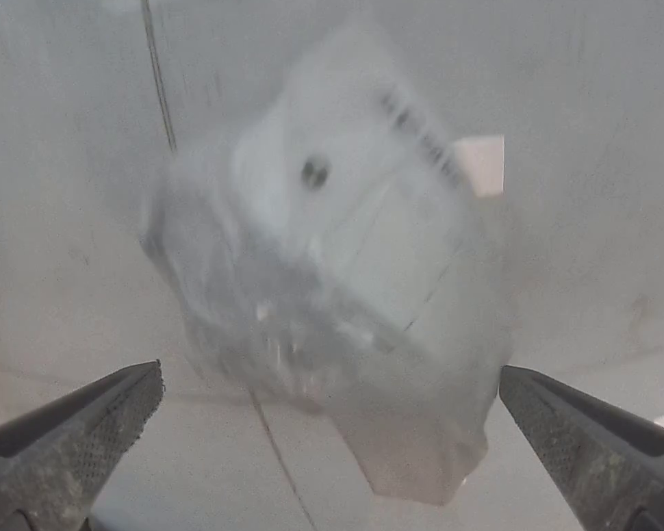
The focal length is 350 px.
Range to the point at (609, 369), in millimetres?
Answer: around 164 mm
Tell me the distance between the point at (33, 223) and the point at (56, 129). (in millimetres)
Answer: around 55 mm
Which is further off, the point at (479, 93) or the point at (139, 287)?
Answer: the point at (139, 287)
